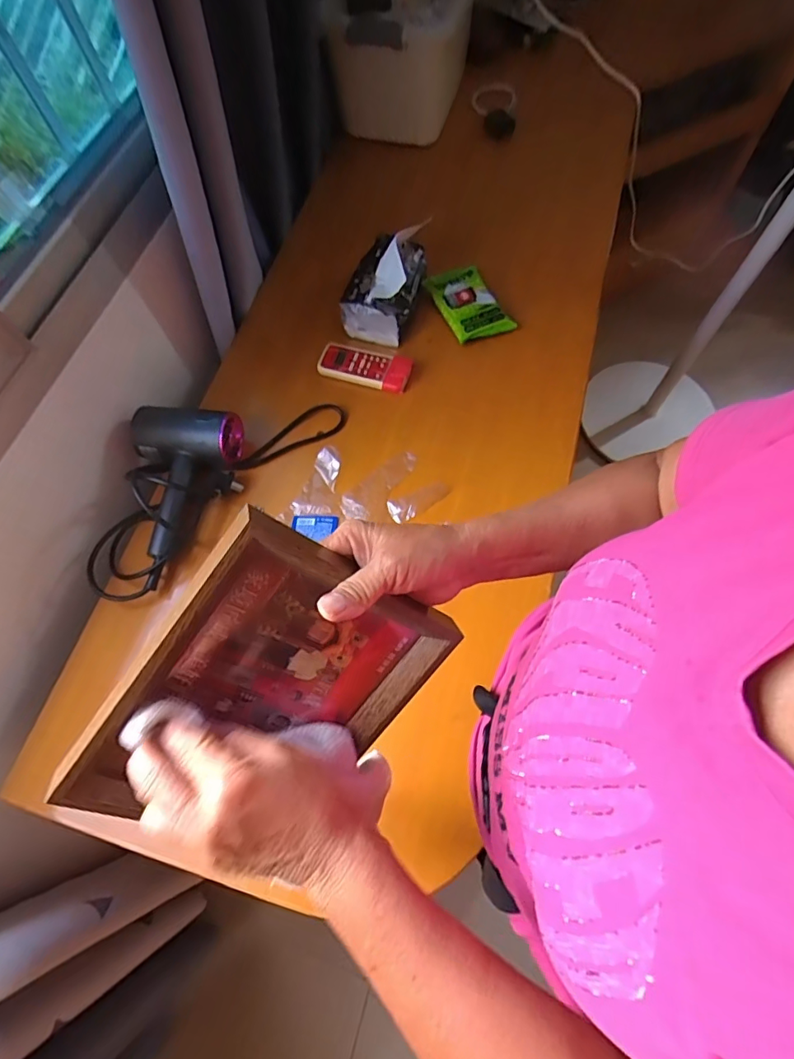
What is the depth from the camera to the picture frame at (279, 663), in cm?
34.2
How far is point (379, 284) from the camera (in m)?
0.70
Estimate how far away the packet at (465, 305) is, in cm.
77.6
